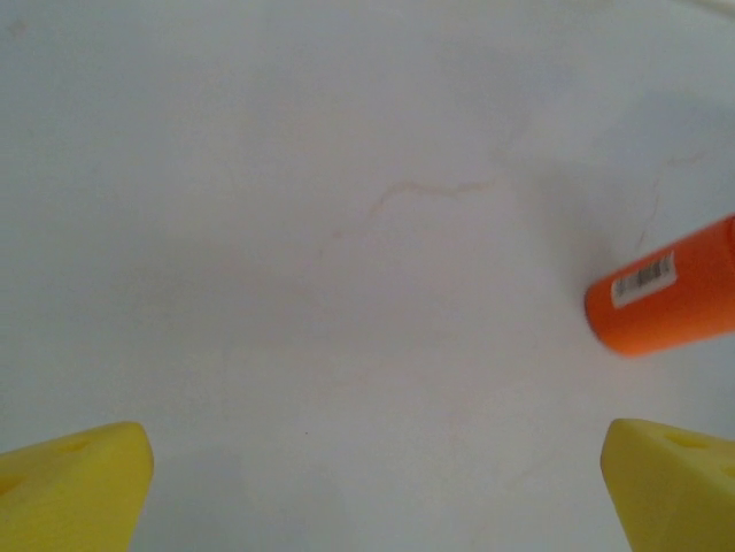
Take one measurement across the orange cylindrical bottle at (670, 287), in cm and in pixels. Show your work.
True span ~ 4.8 cm
Opposite edges: (654, 253), (695, 339)
Apparent span = sqrt((695 - 654)**2 + (339 - 253)**2) = 95 px
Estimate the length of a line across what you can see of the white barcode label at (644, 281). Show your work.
True span ~ 3.7 cm
Opposite edges: (612, 298), (674, 267)
Apparent span = sqrt((674 - 612)**2 + (298 - 267)**2) = 69 px
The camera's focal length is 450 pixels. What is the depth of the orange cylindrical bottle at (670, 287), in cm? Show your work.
Depth = focal length * true span / apparent span = 450 * 4.8 / 95 = 22.7 cm
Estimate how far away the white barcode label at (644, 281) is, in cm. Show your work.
Depth = focal length * true span / apparent span = 450 * 3.7 / 69 = 24.1 cm
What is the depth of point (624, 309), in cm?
24.7
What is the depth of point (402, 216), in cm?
25.7
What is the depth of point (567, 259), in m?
0.286
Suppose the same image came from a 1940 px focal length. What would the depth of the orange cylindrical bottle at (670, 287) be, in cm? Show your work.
Depth = focal length * true span / apparent span = 1940 * 4.8 / 95 = 98.0 cm
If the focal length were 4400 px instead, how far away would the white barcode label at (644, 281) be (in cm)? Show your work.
Depth = focal length * true span / apparent span = 4400 * 3.7 / 69 = 235.9 cm
